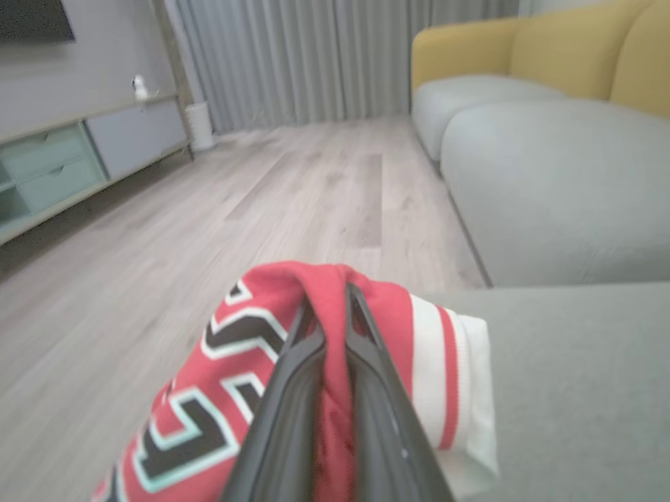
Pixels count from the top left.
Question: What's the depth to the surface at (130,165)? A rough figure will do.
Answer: Roughly 200 cm.

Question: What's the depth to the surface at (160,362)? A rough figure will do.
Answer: Roughly 83 cm.

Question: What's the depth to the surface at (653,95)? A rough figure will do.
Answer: Roughly 106 cm.

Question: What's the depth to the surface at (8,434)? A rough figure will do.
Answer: Roughly 69 cm.

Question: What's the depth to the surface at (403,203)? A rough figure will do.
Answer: Roughly 149 cm.

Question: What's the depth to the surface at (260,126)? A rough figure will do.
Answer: Roughly 361 cm.

